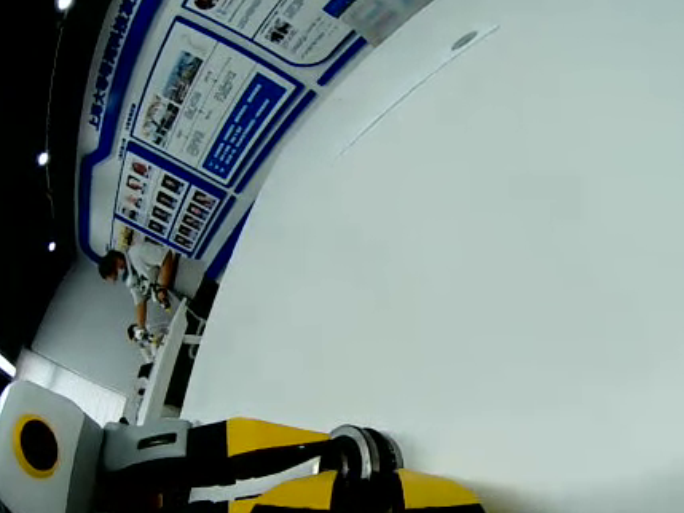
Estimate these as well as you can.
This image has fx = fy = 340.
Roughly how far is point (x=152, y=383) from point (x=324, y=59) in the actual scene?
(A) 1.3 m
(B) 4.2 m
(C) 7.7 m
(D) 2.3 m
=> (D) 2.3 m
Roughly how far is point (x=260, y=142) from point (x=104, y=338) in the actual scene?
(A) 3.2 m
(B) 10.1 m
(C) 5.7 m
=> (A) 3.2 m
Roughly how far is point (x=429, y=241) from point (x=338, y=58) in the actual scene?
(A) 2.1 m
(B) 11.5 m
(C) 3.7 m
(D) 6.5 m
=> (A) 2.1 m
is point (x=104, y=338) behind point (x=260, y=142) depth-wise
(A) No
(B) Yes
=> (B) Yes
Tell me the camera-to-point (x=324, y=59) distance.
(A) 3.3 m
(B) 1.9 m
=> (B) 1.9 m
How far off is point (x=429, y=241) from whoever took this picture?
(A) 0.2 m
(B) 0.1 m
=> (A) 0.2 m
